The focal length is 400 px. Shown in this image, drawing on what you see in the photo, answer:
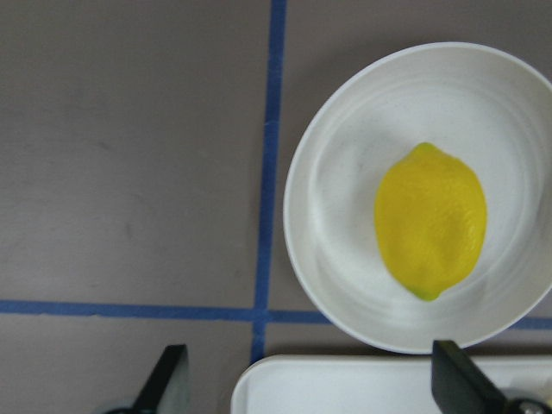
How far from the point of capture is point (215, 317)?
0.288m

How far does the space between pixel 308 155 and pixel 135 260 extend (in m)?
0.138

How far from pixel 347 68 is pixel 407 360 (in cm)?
21.3

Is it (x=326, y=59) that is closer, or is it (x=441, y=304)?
(x=326, y=59)

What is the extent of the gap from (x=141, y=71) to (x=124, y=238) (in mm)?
111

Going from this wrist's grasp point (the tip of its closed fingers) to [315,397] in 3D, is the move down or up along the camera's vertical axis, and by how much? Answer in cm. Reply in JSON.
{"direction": "down", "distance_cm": 8.5}

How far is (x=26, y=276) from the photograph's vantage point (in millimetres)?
275

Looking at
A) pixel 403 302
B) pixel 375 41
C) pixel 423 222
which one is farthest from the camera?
pixel 403 302

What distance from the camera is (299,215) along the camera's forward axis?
0.260 meters

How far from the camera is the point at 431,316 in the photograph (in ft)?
0.940

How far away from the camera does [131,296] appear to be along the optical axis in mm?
281

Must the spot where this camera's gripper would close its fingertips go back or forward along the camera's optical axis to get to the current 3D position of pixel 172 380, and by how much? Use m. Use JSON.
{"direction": "back", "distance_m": 0.035}

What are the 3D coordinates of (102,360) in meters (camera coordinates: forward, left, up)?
(0.290, 0.127, -0.110)

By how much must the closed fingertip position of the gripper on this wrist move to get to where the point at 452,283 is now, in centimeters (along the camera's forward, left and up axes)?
(6.6, -8.7, 1.5)

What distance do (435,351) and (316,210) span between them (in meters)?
0.139

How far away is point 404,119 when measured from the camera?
26.3 centimetres

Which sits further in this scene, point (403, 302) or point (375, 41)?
point (403, 302)

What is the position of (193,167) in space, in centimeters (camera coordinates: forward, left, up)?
(26.6, 5.5, 2.7)

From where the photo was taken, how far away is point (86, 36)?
0.246 meters

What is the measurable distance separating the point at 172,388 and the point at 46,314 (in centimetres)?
20.3

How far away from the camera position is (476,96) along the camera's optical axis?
0.260 metres

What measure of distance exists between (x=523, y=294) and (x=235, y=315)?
7.95 inches

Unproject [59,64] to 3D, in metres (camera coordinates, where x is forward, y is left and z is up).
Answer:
(0.248, 0.135, 0.090)

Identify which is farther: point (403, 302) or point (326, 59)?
point (403, 302)

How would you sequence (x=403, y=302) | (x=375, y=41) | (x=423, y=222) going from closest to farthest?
(x=423, y=222) → (x=375, y=41) → (x=403, y=302)

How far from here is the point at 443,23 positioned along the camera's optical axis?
25.7 cm

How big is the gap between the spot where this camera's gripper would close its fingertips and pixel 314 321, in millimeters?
136
